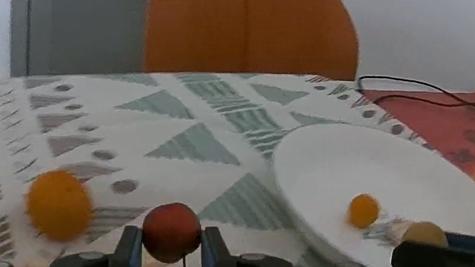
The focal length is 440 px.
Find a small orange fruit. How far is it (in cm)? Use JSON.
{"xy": [59, 207], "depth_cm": 25.3}
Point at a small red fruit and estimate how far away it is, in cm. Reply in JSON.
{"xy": [170, 228], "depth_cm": 15.4}
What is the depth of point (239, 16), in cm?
82.3
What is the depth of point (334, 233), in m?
0.297
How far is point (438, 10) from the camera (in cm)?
89.6
